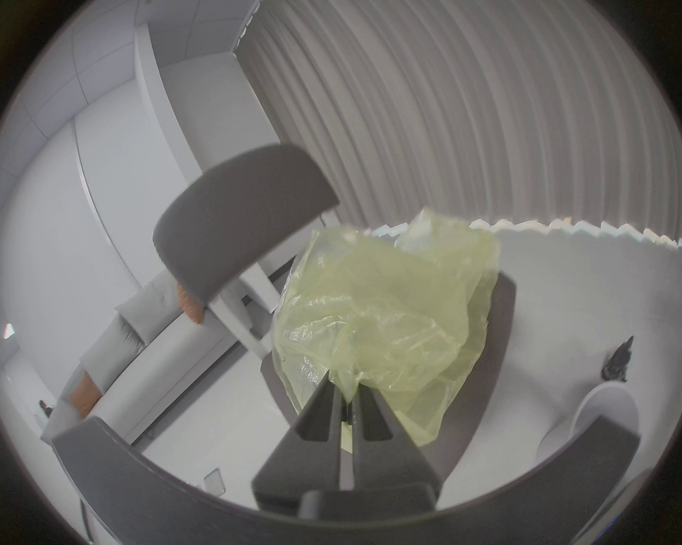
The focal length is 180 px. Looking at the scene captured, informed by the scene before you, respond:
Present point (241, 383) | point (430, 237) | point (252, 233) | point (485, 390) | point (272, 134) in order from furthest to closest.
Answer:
1. point (272, 134)
2. point (241, 383)
3. point (252, 233)
4. point (430, 237)
5. point (485, 390)

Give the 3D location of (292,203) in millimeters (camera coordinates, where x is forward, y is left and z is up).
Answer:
(363, 103, 147)

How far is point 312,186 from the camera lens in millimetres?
389

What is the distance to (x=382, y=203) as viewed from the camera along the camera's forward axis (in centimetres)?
155.9

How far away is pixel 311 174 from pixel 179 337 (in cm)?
116.1

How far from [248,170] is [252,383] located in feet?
3.372

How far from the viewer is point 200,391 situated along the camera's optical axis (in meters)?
0.936

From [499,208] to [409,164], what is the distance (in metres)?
0.720

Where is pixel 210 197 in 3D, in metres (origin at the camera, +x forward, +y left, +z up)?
(0.272, 0.234, 0.138)

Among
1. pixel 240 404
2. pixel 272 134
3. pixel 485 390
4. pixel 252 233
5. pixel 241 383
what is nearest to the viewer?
pixel 485 390

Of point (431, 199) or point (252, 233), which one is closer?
point (252, 233)

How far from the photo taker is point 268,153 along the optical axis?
33.3cm

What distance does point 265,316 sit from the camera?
141.5cm

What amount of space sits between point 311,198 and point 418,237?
0.264m

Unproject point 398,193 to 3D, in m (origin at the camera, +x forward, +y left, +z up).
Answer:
(1.422, -0.468, 0.665)

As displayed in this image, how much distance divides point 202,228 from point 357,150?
1526 millimetres

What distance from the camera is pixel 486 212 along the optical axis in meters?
1.024

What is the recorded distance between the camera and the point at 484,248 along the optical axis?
202 millimetres

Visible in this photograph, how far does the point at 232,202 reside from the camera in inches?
11.63

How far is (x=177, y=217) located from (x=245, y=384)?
99.5 centimetres

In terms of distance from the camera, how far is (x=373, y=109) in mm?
1043

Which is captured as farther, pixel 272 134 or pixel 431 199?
pixel 272 134

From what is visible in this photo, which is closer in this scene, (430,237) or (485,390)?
(485,390)
